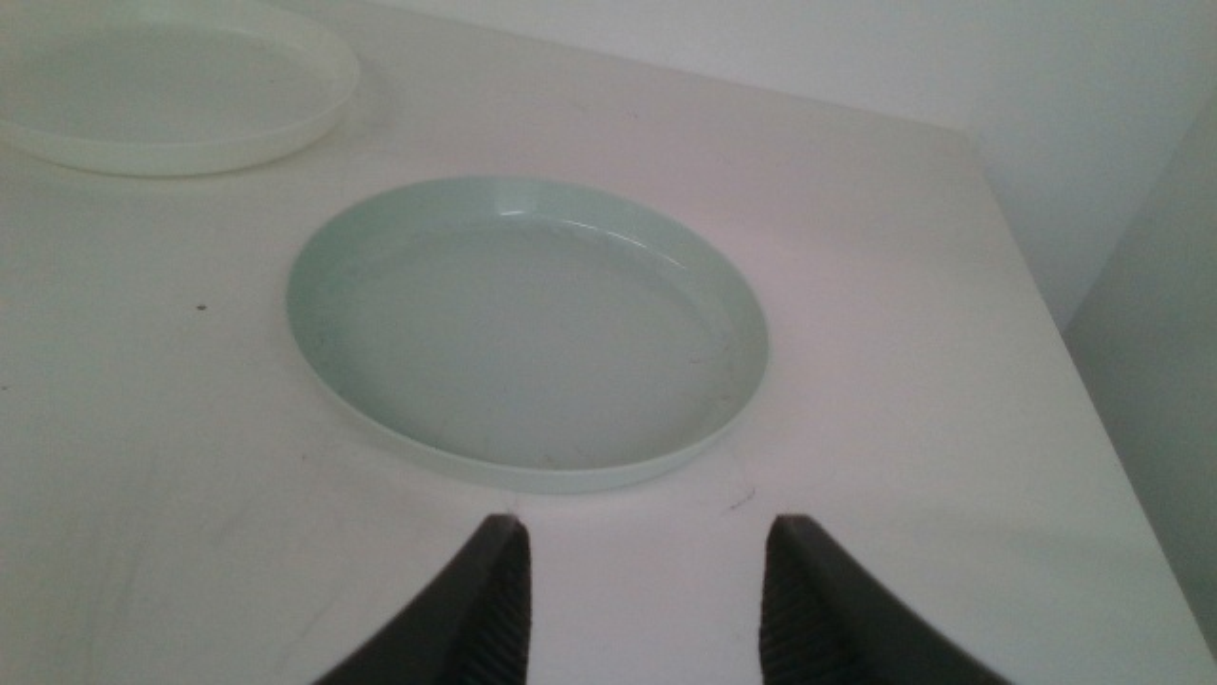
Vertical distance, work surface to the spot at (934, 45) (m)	0.052
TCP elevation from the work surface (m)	0.126
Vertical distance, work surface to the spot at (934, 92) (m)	0.022
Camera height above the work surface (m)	0.223
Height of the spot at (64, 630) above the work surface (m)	0.000
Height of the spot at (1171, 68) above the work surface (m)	0.073
